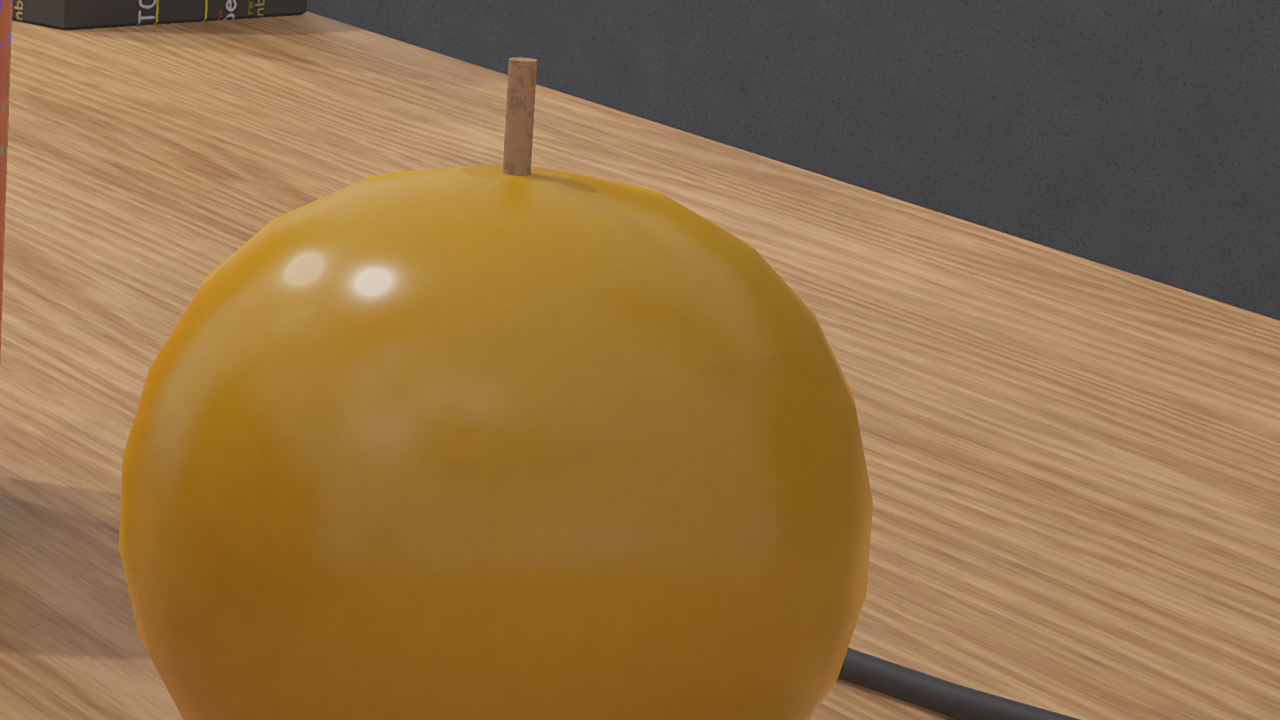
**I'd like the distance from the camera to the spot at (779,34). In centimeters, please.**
407.6

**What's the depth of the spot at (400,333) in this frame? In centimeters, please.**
38.2

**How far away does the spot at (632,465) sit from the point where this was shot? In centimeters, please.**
37.9

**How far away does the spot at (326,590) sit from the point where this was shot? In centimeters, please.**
37.9

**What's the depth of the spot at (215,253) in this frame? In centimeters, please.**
70.6

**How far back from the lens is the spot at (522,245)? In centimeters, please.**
38.8

